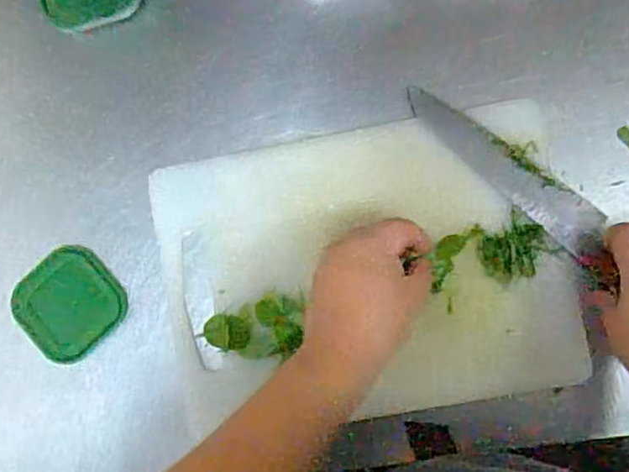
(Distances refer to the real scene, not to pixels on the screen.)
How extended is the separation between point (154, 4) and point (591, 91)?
0.39 m

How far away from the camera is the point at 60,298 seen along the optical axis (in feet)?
1.87

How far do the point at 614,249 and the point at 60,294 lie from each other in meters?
0.46

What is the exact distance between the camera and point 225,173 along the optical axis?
567 mm

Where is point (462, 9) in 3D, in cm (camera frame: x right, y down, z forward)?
(13.0, -19.9, 56.6)

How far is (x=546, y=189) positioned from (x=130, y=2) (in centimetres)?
39.9

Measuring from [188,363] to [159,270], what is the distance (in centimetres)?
8.6

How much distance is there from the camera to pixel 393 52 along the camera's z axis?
58.1cm

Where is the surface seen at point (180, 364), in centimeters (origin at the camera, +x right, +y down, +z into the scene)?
(-11.7, 11.3, 56.8)

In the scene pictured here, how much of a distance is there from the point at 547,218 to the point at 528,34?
0.16 metres

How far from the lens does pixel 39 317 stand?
571mm

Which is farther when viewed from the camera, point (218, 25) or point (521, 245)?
point (218, 25)

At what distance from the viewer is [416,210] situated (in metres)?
0.56

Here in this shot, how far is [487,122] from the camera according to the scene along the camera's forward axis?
0.55 meters

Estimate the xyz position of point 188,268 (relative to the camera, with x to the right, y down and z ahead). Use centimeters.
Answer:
(-11.1, 2.8, 57.2)

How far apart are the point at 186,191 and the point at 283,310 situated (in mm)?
134

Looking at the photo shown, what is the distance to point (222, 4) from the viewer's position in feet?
1.93

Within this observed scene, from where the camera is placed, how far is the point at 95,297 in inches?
22.62

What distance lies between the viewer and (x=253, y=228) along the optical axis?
1.874 feet
